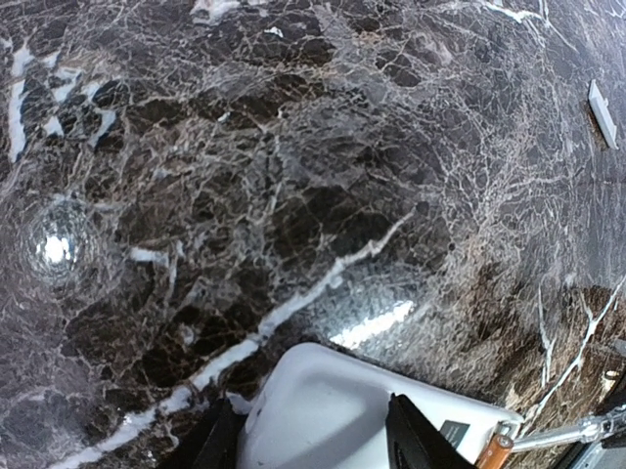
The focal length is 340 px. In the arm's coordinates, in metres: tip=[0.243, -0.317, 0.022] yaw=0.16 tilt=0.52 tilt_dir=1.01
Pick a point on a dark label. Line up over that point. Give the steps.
Dark label: pixel (453, 430)
Where the gripper would land: (313, 413)
Error right in the picture ≈ 0.055 m
Error up in the picture ≈ -0.023 m
Picture right, in the arm's axes = (cos(yaw), sin(yaw)) = (cos(0.16), sin(0.16)) = (0.987, 0.159)
Picture up, in the arm's axes = (-sin(yaw), cos(yaw)) = (-0.159, 0.987)
Move = error right × picture right + error up × picture up = 0.055 × (0.987, 0.159) + (-0.023) × (-0.159, 0.987) = (0.058, -0.014) m
Goal = tip + move = (0.243, -0.317) + (0.058, -0.014) = (0.301, -0.331) m
Distance to move = √(0.058² + (-0.014)²) = 0.060 m
Lined up before the move (within 0.02 m)? 0.060 ≥ 0.02, so no
